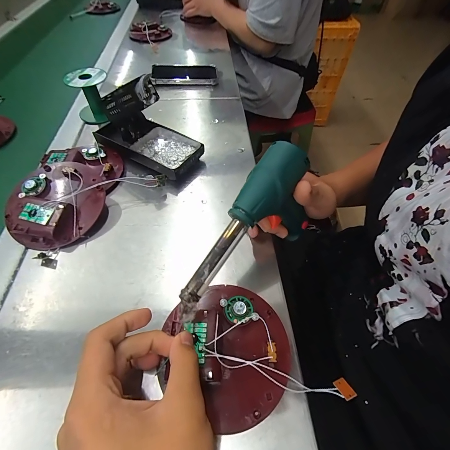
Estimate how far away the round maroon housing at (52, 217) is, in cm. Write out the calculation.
Endpoints: (5, 206), (103, 206)
True size ≈ 12.6 cm
Size in pixels = 103 - 5 = 98 px
Focal length ≈ 250 px
Distance = focal length * true size / size in pixels = 250 * 12.6 / 98 = 32.1 cm
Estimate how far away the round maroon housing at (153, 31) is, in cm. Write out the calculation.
Endpoints: (129, 31), (172, 33)
True size ≈ 12.3 cm
Size in pixels = sqrt((172 - 129)^2 + (33 - 31)^2) = 43 px
Distance = focal length * true size / size in pixels = 250 * 12.3 / 43 = 71.5 cm
